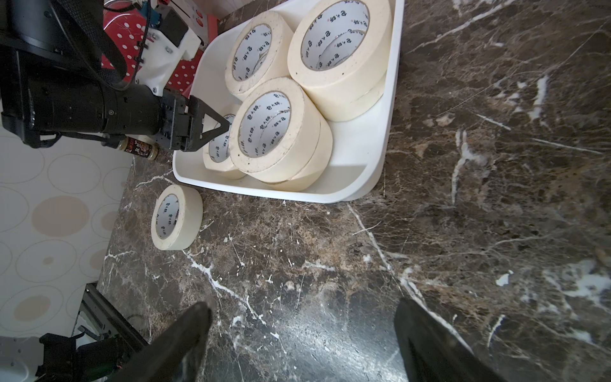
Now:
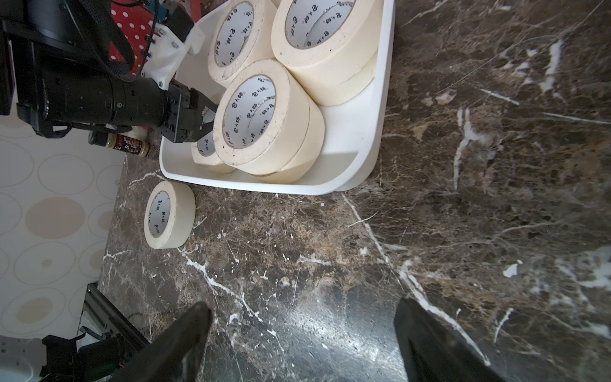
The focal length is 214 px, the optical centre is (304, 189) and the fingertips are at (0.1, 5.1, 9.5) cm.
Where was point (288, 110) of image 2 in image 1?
[302, 125]
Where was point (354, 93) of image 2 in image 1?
[361, 111]
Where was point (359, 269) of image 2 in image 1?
[362, 275]
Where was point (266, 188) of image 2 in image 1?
[275, 195]
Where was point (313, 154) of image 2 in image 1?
[322, 165]
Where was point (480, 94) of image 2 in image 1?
[476, 119]
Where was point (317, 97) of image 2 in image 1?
[327, 113]
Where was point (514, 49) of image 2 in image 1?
[506, 80]
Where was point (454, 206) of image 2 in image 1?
[452, 219]
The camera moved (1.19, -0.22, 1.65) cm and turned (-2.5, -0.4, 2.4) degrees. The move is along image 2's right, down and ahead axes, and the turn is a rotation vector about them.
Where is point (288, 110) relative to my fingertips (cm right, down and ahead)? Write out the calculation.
Same point in image 1: (302, 125)
Lens distortion: small
Corrected for the turn = (302, 125) rotated by (2.5, 0.4, -2.4) degrees = (301, 115)
Disparity in x = 301 - 288 = 13 px
Pixels from centre = 301 - 304 = -3 px
Depth = (focal length × move right - pixels from centre × move ahead) / disparity = (214 × 1.19 - (-3) × 1.65) / 13 = (254.66 - (-4.95)) / 13 = 259.61 / 13 = 20.0 cm
Right of the camera ≈ -1.5 cm
Down from the camera ≈ -6.9 cm
Offset = (right, down, depth) - fingertips = (-1.5, -6.9, 20.0) - (0.1, 5.1, 9.5) = (-1.6, -12.0, 10.5) cm
Is that point where the fingertips would close? no
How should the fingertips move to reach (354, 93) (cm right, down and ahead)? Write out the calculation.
Same point in image 1: (361, 111)
Lens distortion: small
Corrected for the turn = (361, 111) rotated by (2.5, 0.4, -2.4) degrees = (360, 98)
Disparity in x = 360 - 354 = 6 px, too small to triangulate
Estimated depth ≈ 24.6 cm
Right of the camera ≈ 5.8 cm
Down from the camera ≈ -10.3 cm
Offset = (right, down, depth) - fingertips = (5.8, -10.3, 24.6) - (0.1, 5.1, 9.5) = (5.7, -15.4, 15.1) cm
Is that point where the fingertips would close? no
